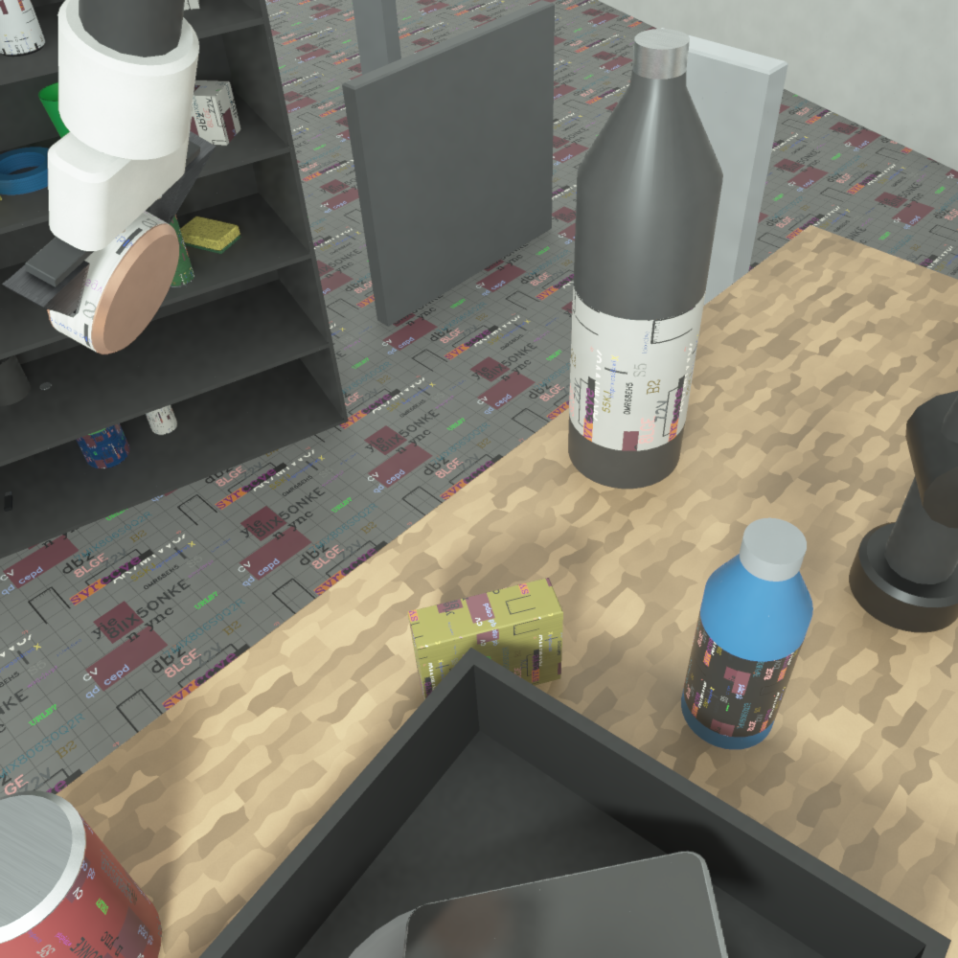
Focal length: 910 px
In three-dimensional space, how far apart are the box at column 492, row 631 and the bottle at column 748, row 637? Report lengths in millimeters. 142
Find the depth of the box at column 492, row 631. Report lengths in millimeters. 521
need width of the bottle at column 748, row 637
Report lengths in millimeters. 53
